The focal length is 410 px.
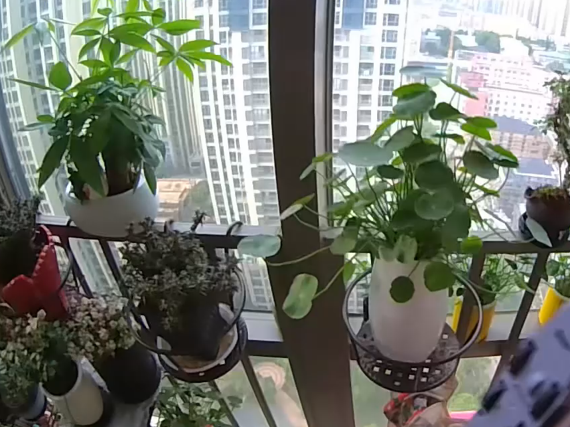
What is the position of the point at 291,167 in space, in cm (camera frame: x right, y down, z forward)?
(0.8, -6.7, 61.1)

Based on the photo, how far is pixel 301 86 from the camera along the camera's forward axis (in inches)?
21.56

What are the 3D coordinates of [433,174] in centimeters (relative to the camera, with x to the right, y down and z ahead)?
(14.1, -3.8, 37.4)

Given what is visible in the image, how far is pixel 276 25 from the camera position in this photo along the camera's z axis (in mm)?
506

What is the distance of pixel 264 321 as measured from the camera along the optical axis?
870mm

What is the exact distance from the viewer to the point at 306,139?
0.593 meters

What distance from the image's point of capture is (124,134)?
59.9 cm

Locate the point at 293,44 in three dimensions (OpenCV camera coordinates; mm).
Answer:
(0, -220, 517)

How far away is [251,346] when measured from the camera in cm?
94.6

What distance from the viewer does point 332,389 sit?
95.6 centimetres

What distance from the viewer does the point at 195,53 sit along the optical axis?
1.991 feet

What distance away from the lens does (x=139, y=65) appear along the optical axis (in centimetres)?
68.5
